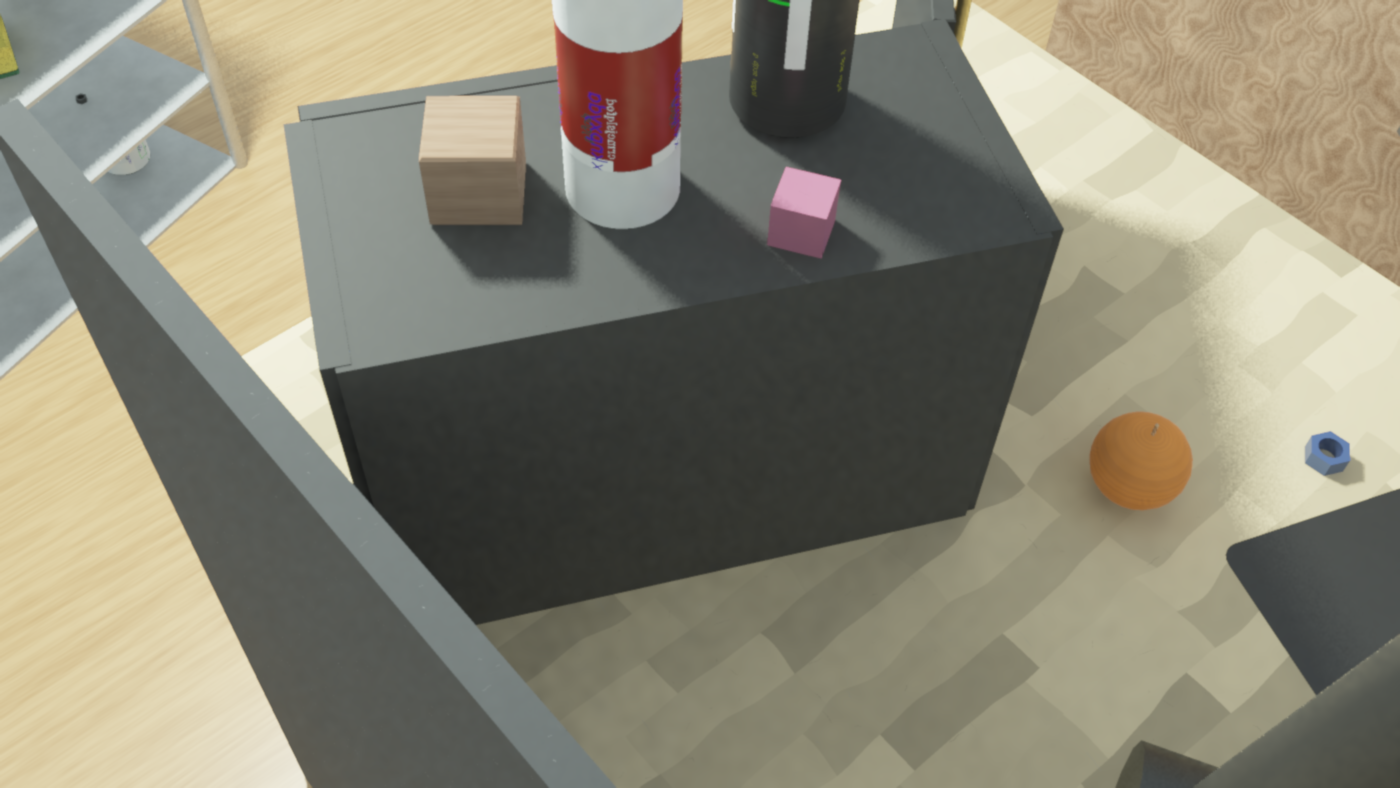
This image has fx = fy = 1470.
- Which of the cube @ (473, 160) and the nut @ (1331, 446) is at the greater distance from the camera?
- The nut
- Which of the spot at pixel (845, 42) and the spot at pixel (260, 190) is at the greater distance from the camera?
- The spot at pixel (260, 190)
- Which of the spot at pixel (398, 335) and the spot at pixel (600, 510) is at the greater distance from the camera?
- The spot at pixel (600, 510)
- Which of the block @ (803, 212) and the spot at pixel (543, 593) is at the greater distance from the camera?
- The spot at pixel (543, 593)
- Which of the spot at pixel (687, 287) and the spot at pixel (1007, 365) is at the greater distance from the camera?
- The spot at pixel (1007, 365)
